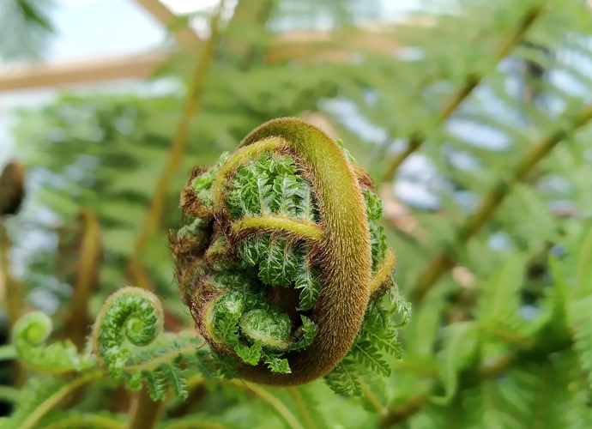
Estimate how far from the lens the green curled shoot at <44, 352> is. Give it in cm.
It's 27.5 cm away.

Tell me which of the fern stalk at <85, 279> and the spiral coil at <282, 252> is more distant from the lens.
The fern stalk is farther.

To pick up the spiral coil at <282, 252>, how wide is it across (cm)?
roughly 6.9 cm

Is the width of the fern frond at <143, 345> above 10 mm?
yes

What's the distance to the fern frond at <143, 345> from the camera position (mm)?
That's 245 mm.

